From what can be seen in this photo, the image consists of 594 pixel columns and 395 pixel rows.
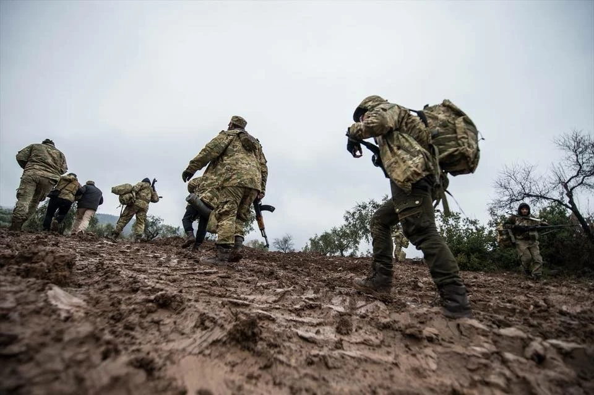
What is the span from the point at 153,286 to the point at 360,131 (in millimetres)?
2255

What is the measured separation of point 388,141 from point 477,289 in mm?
2467

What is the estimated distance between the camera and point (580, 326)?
5.79 feet

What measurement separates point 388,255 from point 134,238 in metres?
7.85

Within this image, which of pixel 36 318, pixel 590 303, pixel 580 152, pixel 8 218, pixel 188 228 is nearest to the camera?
pixel 36 318

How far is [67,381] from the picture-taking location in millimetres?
869

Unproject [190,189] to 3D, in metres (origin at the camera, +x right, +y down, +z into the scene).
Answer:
(-2.33, -0.17, 5.57)

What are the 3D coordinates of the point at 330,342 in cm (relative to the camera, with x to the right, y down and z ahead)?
(21, 90, 159)

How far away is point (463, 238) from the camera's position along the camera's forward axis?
13.1 m

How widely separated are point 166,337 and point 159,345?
10 centimetres

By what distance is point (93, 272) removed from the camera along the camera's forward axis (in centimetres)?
237

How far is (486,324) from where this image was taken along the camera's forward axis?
1.79 m

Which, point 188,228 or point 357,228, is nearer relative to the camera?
point 188,228

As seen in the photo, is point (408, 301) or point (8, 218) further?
point (8, 218)

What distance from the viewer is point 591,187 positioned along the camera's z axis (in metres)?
14.6

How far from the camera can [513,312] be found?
2.11 m

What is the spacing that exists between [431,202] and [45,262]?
3.13m

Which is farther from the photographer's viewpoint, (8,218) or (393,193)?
(8,218)

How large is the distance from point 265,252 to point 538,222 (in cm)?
807

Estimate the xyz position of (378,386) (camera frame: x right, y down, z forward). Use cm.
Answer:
(40, 91, 124)

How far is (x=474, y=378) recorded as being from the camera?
129cm

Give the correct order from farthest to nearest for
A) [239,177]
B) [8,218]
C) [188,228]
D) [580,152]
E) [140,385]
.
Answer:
1. [8,218]
2. [580,152]
3. [188,228]
4. [239,177]
5. [140,385]

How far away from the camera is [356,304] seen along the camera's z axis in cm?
228
